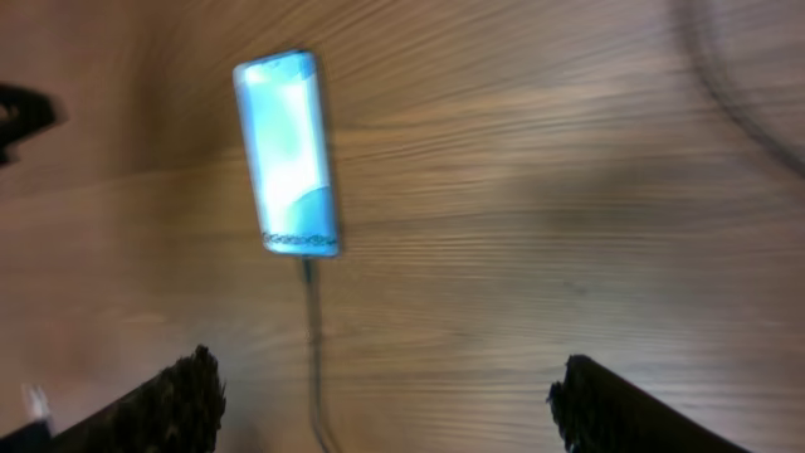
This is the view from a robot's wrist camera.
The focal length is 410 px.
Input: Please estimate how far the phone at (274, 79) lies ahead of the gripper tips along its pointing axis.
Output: 26.1 centimetres along the approach axis.
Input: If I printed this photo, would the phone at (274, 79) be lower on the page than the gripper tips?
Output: No.
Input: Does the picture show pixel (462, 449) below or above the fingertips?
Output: In the picture, pixel (462, 449) is below the fingertips.
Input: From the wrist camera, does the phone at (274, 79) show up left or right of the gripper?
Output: The phone at (274, 79)? left.
